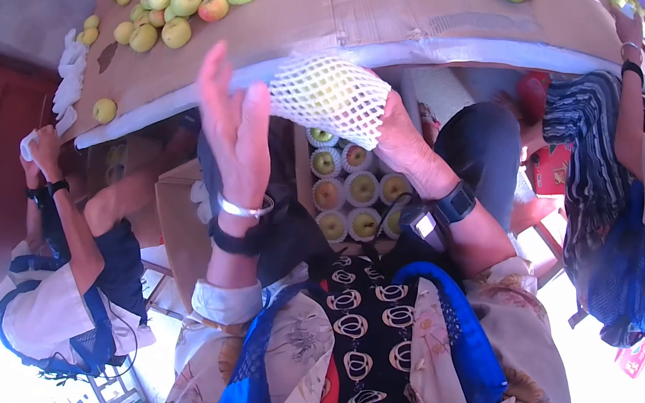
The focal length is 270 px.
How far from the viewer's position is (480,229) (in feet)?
0.876

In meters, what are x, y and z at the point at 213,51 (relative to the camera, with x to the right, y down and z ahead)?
(-0.090, -0.123, 0.182)

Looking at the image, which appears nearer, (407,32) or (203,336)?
(203,336)

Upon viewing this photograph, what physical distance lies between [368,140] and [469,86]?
27.82 inches

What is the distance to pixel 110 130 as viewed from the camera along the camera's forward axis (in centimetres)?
47.3

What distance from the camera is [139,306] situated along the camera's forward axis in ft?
2.101

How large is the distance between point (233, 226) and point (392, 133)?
0.172 metres

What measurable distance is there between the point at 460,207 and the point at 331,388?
0.726 feet

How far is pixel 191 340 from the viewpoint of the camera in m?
0.259

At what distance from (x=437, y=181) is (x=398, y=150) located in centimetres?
6.0

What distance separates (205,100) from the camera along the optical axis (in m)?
0.191

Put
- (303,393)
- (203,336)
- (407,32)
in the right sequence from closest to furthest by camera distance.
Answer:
(303,393) < (203,336) < (407,32)

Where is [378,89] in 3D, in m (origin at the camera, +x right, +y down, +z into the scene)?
(0.050, -0.100, 0.220)

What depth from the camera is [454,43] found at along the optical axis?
326 millimetres

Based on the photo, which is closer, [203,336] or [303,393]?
[303,393]

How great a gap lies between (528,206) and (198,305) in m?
0.903

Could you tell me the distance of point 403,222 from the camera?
27.5 centimetres

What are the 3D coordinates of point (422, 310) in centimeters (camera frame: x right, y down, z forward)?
(10.0, 11.0, 23.8)

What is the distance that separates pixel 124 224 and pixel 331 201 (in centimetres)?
55.2

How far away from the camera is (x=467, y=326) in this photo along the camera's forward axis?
0.176m

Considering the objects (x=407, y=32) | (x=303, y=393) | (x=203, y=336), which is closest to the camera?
(x=303, y=393)

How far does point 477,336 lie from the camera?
0.529ft
